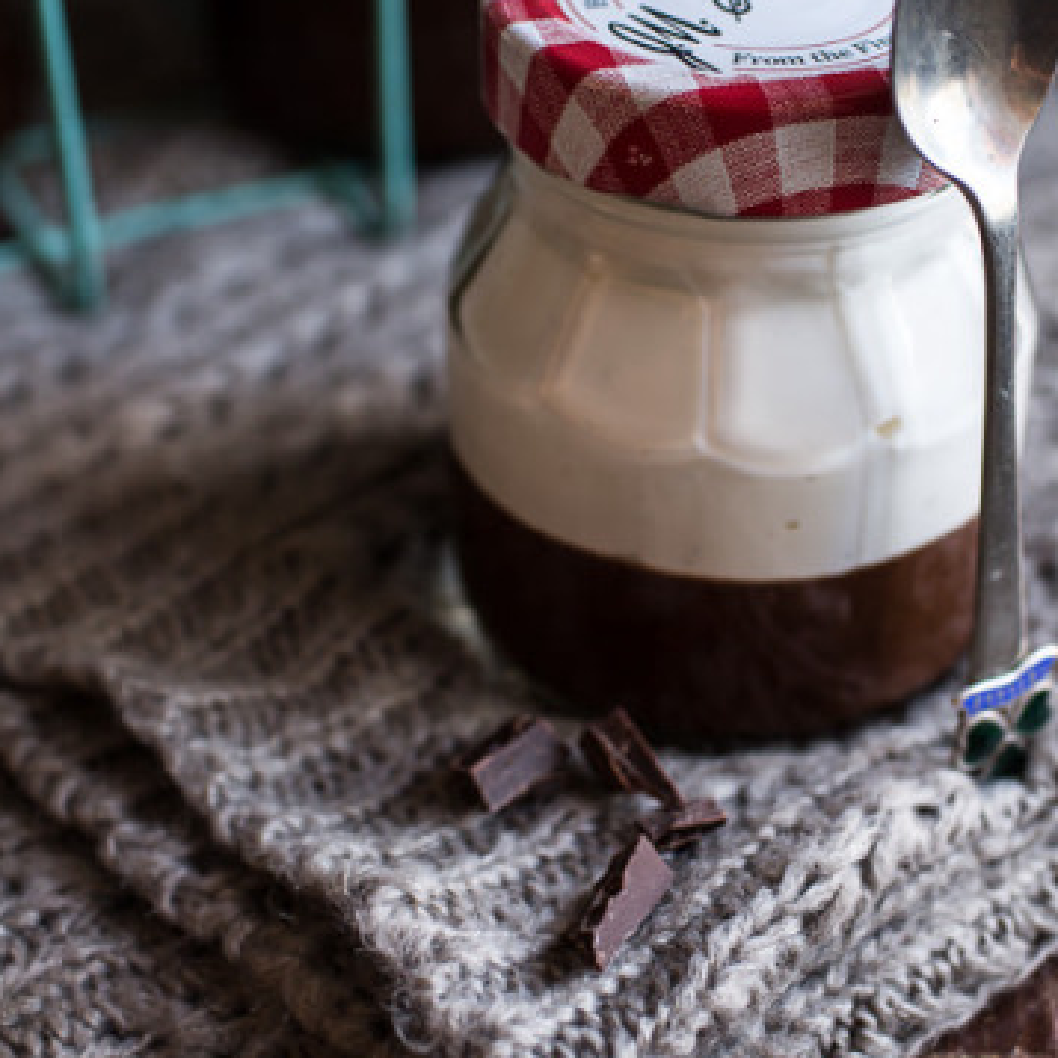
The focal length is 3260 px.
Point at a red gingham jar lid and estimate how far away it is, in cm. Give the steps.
Location: (703, 48)
Opposite edges: (484, 19), (887, 66)
Apparent size = sqrt((887 - 484)^2 + (66 - 19)^2) = 406 px
Physical size: about 5.1 cm
Depth = focal length * physical size / apparent size = 3260 * 5.1 / 406 = 41.0 cm
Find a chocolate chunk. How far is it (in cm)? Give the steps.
Location: (623, 899)
Opposite edges: (591, 955), (653, 843)
Apparent size = sqrt((653 - 591)^2 + (955 - 843)^2) = 128 px
Physical size: about 1.6 cm
Depth = focal length * physical size / apparent size = 3260 * 1.6 / 128 = 40.8 cm
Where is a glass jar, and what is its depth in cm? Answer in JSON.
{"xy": [715, 324], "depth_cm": 41.7}
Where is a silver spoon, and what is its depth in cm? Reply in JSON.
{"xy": [973, 140], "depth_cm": 40.3}
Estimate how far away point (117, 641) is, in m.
0.462
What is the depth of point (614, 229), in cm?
41.7
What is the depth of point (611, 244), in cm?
41.9
